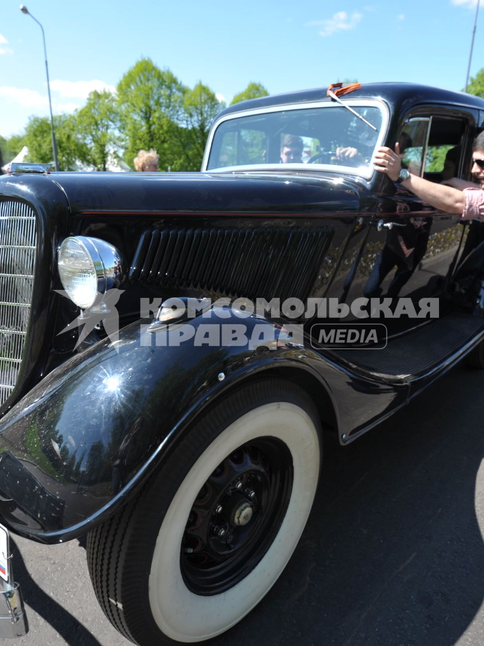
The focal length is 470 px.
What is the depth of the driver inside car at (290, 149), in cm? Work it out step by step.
Edges: (291, 134), (291, 163)
True size ≈ 18.1 cm
Size in the image = 163 − 134 = 29 px
Depth = focal length × true size ÷ size in the image = 470 × 18.1 ÷ 29 = 293.3 cm
